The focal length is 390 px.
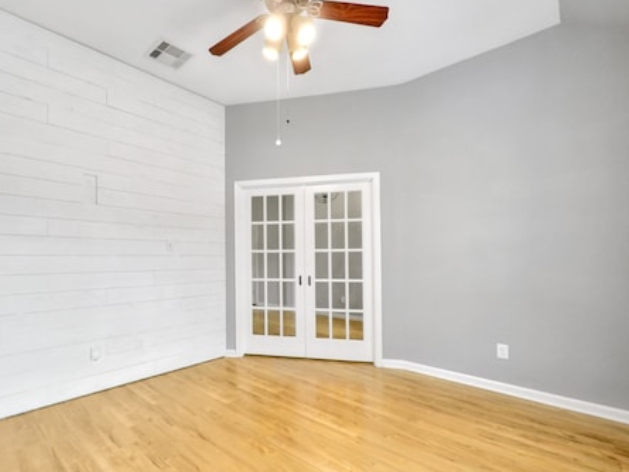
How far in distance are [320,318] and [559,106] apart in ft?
9.64

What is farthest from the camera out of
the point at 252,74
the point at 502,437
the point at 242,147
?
the point at 242,147

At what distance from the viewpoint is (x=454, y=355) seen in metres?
3.94

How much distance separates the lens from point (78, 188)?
317 centimetres

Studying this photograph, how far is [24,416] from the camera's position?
8.62 feet

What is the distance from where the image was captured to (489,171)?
385cm

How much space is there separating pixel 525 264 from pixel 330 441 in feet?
7.44

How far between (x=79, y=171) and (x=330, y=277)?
2.80 metres

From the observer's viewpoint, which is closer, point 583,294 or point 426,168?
point 583,294

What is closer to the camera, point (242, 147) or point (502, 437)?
point (502, 437)

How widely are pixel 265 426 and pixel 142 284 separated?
1.90 metres

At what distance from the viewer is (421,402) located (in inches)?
131

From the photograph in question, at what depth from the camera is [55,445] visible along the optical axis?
225 centimetres

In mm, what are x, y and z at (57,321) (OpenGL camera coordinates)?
(-2136, -711, -2940)

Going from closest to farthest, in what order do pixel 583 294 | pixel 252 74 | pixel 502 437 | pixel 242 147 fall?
pixel 502 437
pixel 583 294
pixel 252 74
pixel 242 147

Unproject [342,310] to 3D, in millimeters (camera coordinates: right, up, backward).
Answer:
(289, -857, -4495)

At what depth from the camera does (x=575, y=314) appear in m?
3.35

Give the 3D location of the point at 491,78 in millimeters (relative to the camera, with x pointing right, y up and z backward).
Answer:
(1543, 1400, -3844)

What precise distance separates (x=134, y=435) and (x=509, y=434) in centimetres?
253

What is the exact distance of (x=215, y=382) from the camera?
3609 mm

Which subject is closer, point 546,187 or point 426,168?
point 546,187

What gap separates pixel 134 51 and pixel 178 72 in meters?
0.51

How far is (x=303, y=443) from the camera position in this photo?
247 centimetres
